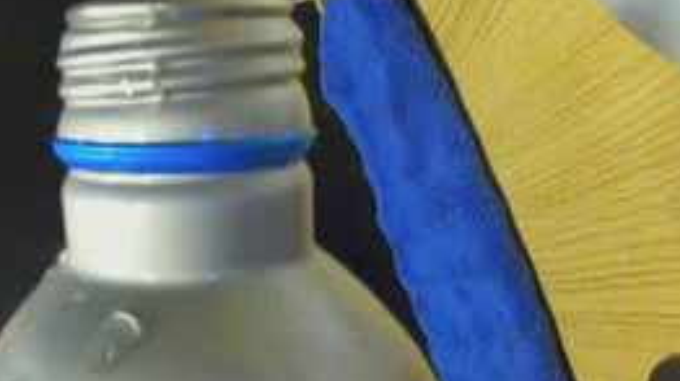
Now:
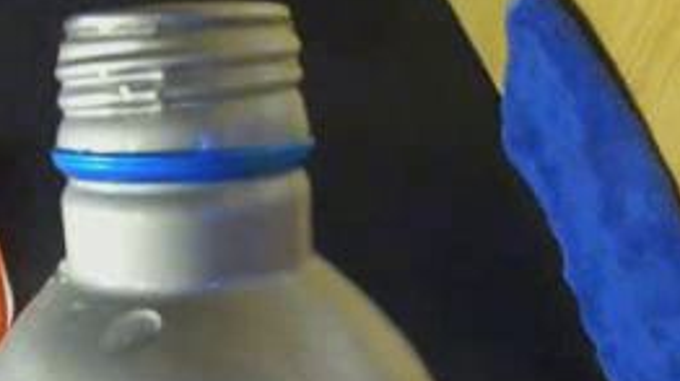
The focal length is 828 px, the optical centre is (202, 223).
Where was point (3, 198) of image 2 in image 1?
out of view
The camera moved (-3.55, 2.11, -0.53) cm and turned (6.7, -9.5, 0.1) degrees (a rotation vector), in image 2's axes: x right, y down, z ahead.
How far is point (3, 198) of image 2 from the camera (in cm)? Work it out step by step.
Same point in image 1: out of view, so can't triangulate
Depth by eye ≈ 56.8 cm
